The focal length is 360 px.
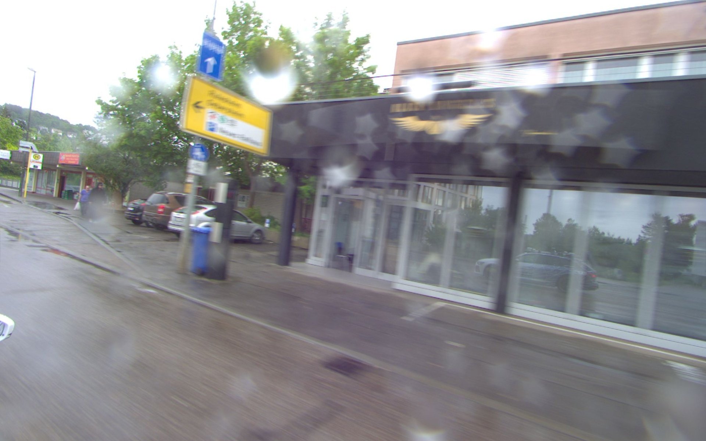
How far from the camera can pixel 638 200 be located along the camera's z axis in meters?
6.99

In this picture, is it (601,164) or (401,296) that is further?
(401,296)

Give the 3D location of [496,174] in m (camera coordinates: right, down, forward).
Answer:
(3.20, -1.23, 8.20)

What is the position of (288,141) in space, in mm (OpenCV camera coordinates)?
(-1718, -2239, 9456)

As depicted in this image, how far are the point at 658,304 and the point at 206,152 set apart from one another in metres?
9.71

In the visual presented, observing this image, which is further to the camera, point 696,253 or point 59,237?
point 59,237

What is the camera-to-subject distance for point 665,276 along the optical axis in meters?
6.78

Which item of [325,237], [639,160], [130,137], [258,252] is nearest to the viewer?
[639,160]

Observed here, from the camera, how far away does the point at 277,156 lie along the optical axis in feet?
30.9

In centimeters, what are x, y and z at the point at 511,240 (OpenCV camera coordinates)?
(338, 22, 785)

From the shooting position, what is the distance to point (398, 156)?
7965mm

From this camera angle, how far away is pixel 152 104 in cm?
757

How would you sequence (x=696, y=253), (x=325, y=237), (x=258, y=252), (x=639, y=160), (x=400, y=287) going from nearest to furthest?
(x=639, y=160)
(x=696, y=253)
(x=400, y=287)
(x=325, y=237)
(x=258, y=252)

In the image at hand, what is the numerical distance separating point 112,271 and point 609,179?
34.3 ft

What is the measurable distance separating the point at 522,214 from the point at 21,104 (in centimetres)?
3815

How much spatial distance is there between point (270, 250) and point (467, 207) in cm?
878

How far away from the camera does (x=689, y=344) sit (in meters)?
6.47

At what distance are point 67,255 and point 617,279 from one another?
12443 mm

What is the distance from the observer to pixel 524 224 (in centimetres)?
793

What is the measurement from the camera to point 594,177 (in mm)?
7278

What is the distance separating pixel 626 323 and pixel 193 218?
528 inches

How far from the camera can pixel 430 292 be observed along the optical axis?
8826mm
